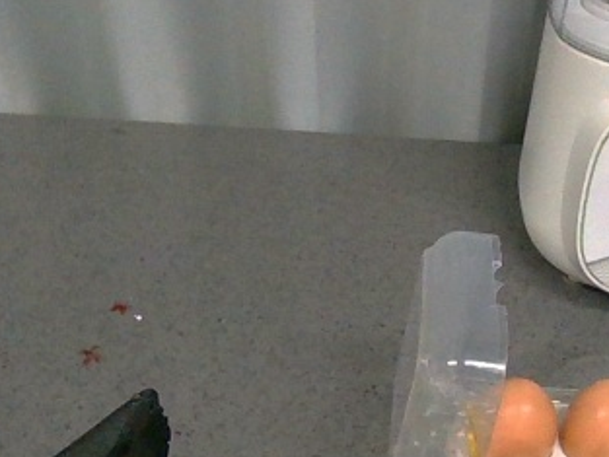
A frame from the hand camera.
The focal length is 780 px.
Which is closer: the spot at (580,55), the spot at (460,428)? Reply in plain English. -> From the camera's viewpoint, the closer of the spot at (580,55) and the spot at (460,428) is the spot at (460,428).
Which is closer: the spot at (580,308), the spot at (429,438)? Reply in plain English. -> From the camera's viewpoint, the closer of the spot at (580,308) and the spot at (429,438) is the spot at (429,438).
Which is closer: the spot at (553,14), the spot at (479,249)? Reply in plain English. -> From the camera's viewpoint, the closer of the spot at (553,14) and the spot at (479,249) is the spot at (479,249).
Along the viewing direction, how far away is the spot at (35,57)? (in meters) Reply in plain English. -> Along the camera's viewing axis, the spot at (35,57) is 0.753 meters out.
